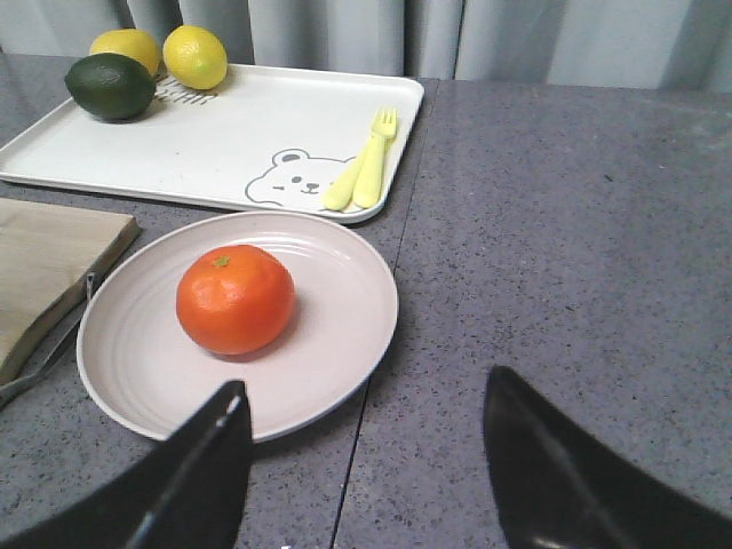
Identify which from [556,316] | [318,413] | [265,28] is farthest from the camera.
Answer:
[265,28]

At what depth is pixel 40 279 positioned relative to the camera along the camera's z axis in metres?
0.393

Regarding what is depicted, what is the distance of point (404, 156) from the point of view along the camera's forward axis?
0.535m

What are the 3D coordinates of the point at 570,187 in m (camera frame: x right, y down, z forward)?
(0.172, -0.065, 0.482)

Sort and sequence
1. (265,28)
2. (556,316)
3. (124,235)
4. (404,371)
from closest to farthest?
(404,371)
(556,316)
(124,235)
(265,28)

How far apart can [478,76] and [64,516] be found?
0.667 meters

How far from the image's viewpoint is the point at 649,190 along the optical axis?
472 millimetres

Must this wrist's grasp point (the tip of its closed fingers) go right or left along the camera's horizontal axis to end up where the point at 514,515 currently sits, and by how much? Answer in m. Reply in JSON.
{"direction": "right", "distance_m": 0.024}

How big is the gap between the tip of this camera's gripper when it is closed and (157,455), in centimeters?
4.6

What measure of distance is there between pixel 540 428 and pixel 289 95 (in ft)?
1.961

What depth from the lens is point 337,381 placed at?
33.3cm

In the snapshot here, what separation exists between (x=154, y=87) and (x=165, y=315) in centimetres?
33.2

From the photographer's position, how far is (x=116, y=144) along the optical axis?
1.861 feet

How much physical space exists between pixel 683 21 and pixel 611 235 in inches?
11.58

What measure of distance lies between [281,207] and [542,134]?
272 mm

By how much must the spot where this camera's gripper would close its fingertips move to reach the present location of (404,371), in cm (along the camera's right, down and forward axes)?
(2.1, 3.5, 22.7)

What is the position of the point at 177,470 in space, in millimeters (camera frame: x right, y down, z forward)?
(-27, 29, 80)

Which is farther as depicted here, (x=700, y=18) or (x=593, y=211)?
(x=700, y=18)

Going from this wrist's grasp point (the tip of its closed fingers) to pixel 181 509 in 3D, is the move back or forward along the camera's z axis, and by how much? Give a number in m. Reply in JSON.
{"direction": "back", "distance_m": 0.043}

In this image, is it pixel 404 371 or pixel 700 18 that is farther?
pixel 700 18

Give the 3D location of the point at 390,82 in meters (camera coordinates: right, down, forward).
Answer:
(0.023, -0.202, 0.633)

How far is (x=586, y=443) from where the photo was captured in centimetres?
8.4

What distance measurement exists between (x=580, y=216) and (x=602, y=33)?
0.913ft

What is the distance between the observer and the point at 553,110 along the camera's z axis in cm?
59.0

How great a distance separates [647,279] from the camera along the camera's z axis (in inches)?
15.42

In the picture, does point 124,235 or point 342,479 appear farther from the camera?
point 124,235

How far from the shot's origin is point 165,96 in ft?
2.123
